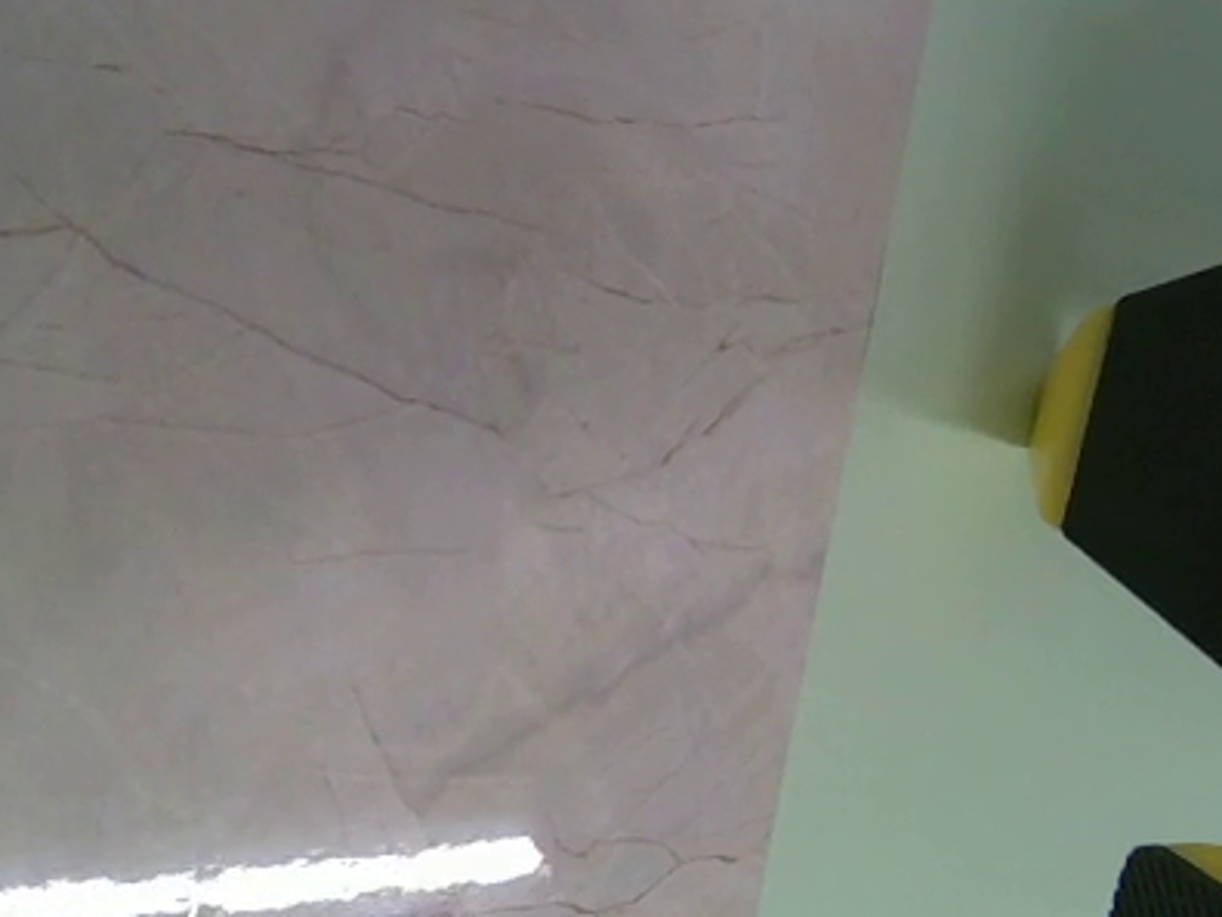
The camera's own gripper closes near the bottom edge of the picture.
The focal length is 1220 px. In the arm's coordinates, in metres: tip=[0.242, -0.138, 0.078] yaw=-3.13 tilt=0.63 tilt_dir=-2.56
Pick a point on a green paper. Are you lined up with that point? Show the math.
Green paper: pixel (1143, 115)
Where the gripper would land if lowered vertically: (234, 688)
Error right in the image ~ 0.170 m
Error up in the image ~ 0.078 m
Image right, in the arm's axes = (cos(yaw), sin(yaw)) = (cos(-3.13), sin(-3.13)) = (-1.000, -0.012)
Image up, in the arm's axes = (-sin(yaw), cos(yaw)) = (0.012, -1.000)
Move = error right * image right + error up * image up = 0.170 * (-1.000, -0.012) + 0.078 * (0.012, -1.000) = (-0.169, -0.080) m
New position = tip + move = (0.242, -0.138) + (-0.169, -0.080) = (0.073, -0.218) m
Length of the move = sqrt((-0.169)**2 + (-0.080)**2) = 0.187 m
Lined up (within 0.02 m)? 0.187 >= 0.02, so no
